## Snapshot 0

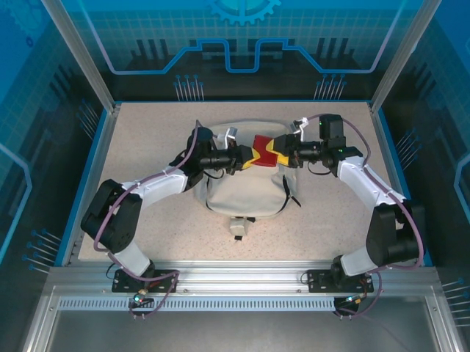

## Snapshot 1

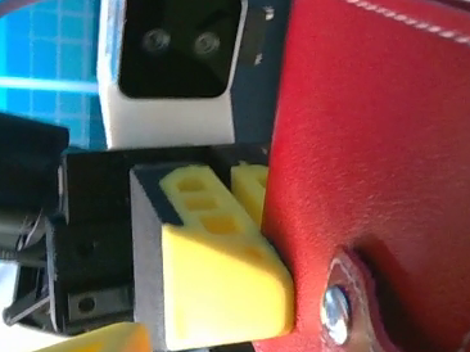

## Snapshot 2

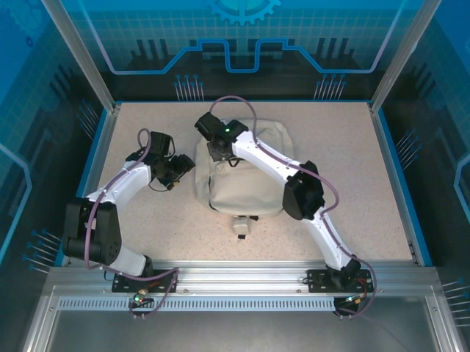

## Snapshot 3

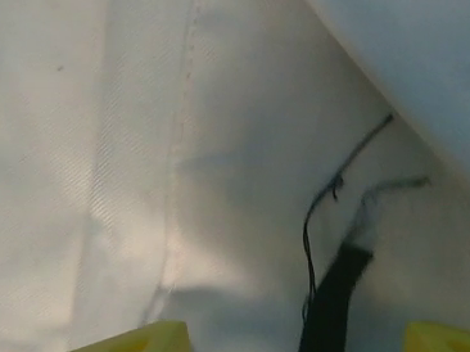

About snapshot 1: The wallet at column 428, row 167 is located 1.8 in from the end effector's fingertips.
